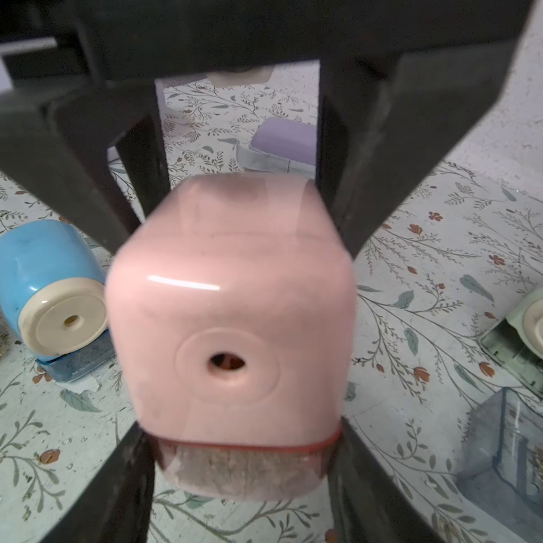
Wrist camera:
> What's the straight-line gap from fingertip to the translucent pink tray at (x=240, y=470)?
roughly 1.4 cm
